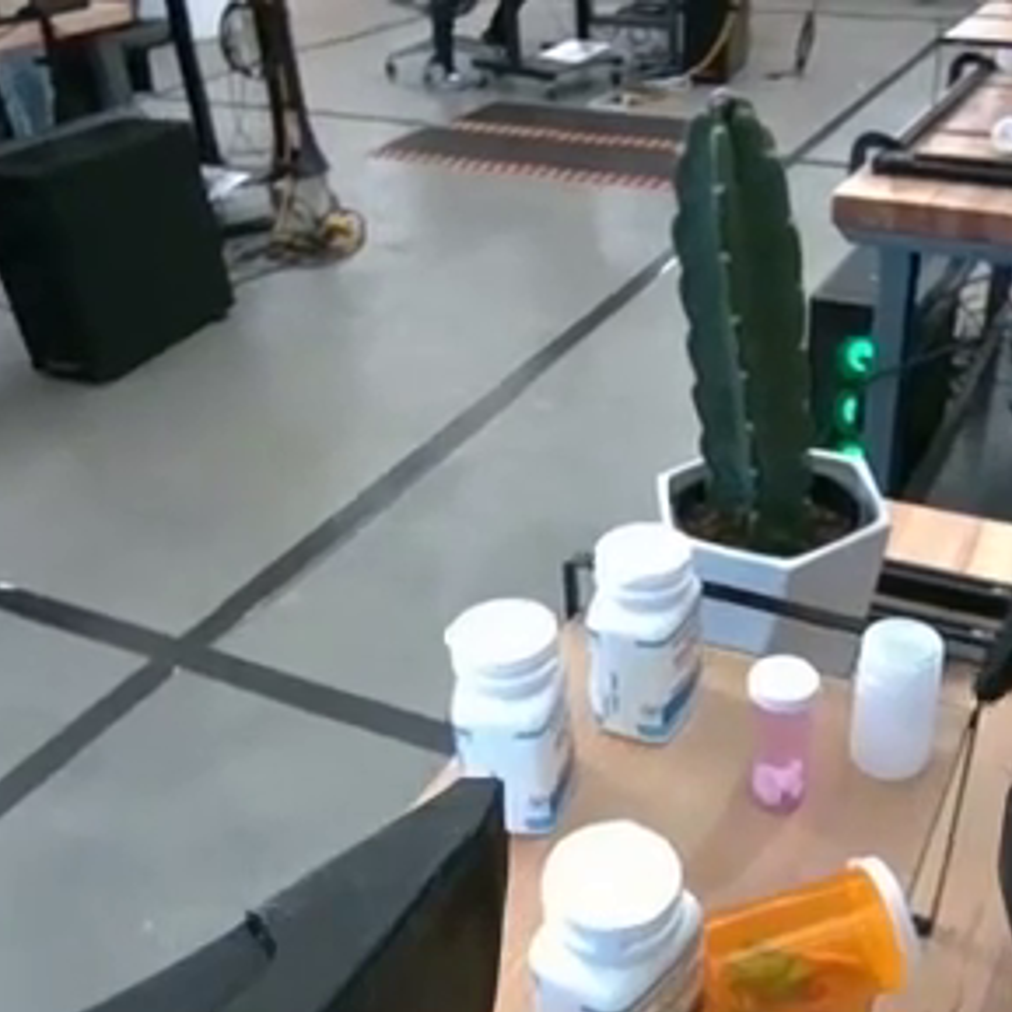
If you trim the photo inward from its left edge, which gets cut off first, the cactus or the white bottle near (502,635)? Format: JSON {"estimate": "the white bottle"}
If the picture were rotated 270 degrees clockwise, would the white bottle near (502,635) appear below or above the cactus? Format: JSON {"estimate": "below"}
Sweeping a ruler's edge top-to-bottom across the picture, which object does it meet first, the orange medicine bottle near (803,950) or the white bottle near (502,635)? Format: JSON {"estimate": "the white bottle"}
If the camera may only move in a straight line, which of the cactus or the orange medicine bottle near (803,950) is the longer trip to bump? Format: JSON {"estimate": "the cactus"}
